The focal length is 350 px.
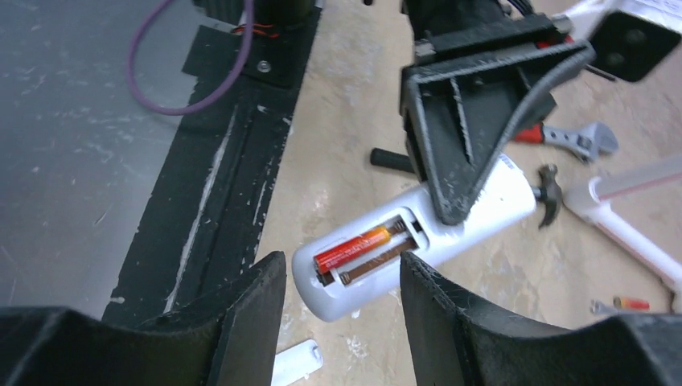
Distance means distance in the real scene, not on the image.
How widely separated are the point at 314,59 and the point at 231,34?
9.8 centimetres

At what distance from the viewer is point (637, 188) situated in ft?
1.169

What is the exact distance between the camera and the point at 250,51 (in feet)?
1.288

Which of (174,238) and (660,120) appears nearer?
(174,238)

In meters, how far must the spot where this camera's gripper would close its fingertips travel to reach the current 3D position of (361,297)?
0.048

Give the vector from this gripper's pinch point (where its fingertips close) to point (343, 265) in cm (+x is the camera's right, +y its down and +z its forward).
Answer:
(0.0, 1.1, 4.1)

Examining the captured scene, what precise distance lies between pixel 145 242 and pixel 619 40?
38.9 cm

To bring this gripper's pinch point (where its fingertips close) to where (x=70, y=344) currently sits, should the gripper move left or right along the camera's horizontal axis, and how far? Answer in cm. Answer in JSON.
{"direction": "left", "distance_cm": 2.6}

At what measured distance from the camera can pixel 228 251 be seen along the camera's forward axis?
0.335 m

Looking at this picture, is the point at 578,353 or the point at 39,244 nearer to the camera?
the point at 578,353

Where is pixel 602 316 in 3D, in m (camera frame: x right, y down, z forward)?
(0.303, 0.140, 0.409)

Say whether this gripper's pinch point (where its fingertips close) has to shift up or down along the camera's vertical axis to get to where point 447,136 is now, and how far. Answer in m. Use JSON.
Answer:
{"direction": "up", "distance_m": 0.060}

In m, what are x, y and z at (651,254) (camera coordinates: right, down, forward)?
(0.371, 0.069, 0.421)

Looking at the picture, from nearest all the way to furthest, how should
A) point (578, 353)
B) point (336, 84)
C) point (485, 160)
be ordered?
point (578, 353)
point (485, 160)
point (336, 84)

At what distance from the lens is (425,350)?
9.3 cm

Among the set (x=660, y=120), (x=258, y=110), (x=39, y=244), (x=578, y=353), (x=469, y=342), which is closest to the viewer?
(x=578, y=353)

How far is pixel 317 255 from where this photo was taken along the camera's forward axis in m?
0.186

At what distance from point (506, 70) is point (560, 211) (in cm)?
31.7

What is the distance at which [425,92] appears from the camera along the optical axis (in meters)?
0.194

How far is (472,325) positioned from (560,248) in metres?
0.425

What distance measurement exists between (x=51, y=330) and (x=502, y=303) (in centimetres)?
41.7

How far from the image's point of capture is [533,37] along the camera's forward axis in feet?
0.636

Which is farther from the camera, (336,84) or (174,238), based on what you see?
(336,84)

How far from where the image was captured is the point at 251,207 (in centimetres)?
35.2

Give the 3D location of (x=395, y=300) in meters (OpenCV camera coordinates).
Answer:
(0.049, 0.105, 0.357)

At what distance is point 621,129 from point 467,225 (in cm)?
47.9

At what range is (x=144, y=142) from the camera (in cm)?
34.2
